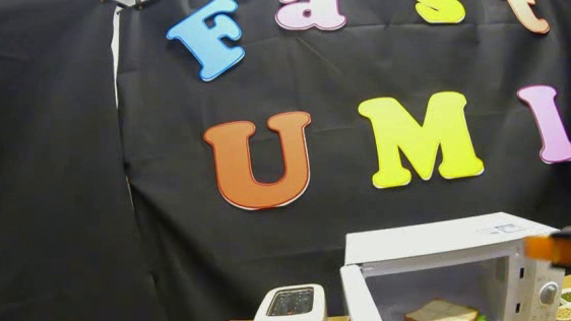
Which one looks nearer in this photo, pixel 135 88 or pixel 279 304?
pixel 279 304

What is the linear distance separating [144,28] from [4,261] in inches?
39.33

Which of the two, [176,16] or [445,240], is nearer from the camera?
[445,240]

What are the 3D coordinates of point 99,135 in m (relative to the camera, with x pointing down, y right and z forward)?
(-0.113, -0.567, 0.888)

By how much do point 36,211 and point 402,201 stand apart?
1.023m

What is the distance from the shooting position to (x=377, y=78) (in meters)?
0.982

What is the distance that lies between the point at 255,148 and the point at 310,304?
56.9cm

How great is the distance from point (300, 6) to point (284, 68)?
29.4 centimetres

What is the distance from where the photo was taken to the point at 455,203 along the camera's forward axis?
884mm

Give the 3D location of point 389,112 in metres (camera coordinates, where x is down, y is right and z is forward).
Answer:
(-0.178, 0.316, 0.959)

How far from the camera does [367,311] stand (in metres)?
0.315

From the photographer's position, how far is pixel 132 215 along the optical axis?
925mm

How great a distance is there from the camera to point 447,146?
36.10 inches

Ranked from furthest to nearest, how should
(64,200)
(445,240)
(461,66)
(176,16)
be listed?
1. (176,16)
2. (461,66)
3. (64,200)
4. (445,240)

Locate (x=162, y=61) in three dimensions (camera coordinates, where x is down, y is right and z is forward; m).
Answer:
(-0.413, -0.420, 1.043)

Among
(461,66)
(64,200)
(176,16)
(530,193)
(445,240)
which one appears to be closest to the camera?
(445,240)

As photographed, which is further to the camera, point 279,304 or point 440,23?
point 440,23

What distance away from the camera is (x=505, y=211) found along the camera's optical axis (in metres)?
0.844

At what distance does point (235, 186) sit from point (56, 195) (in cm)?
52.4

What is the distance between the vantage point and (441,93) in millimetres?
945

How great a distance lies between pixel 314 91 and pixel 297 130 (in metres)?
0.154

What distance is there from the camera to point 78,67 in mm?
862

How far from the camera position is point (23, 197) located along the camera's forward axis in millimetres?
631
